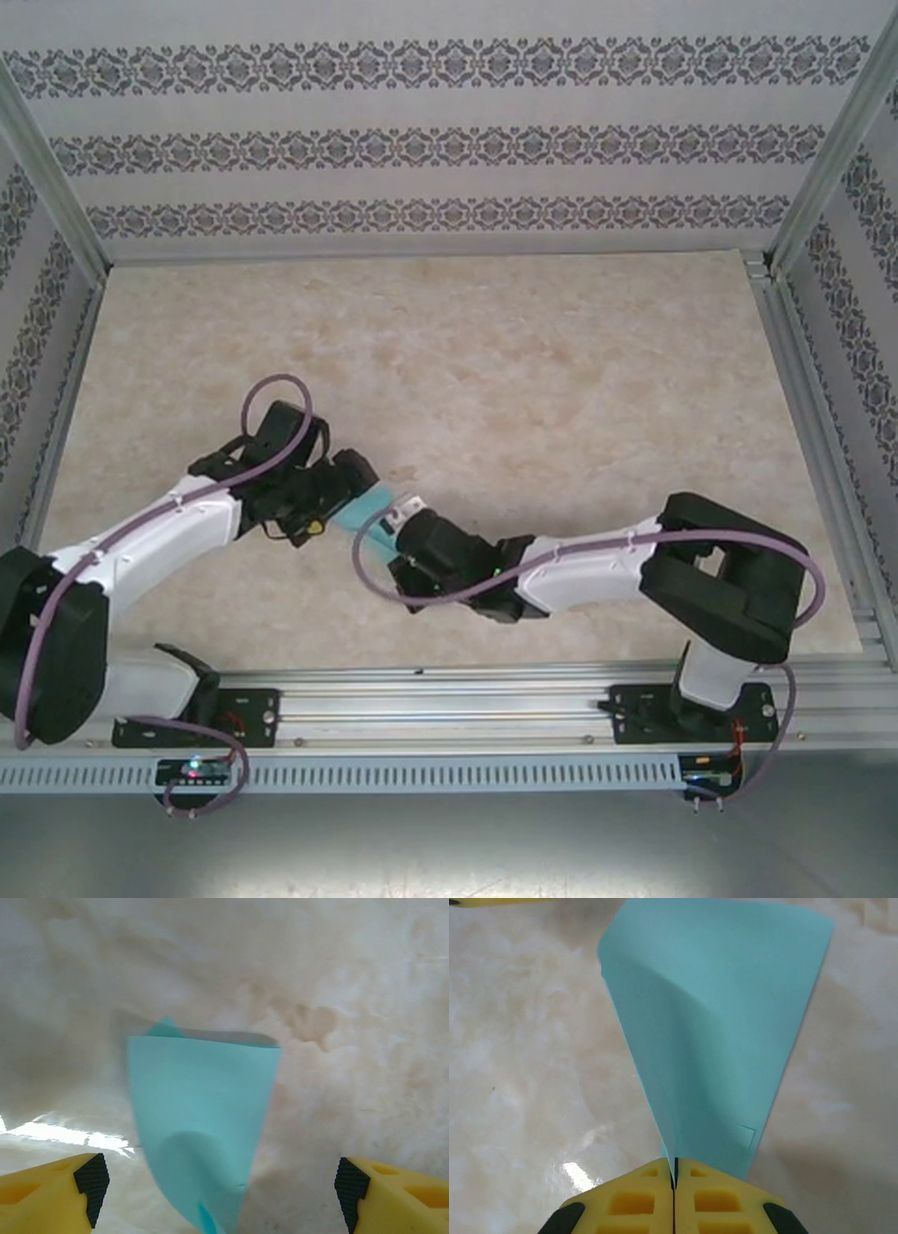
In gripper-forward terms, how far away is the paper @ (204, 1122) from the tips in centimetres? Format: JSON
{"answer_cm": 5.9}
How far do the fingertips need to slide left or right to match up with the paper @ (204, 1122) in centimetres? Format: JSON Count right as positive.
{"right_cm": -1.0}
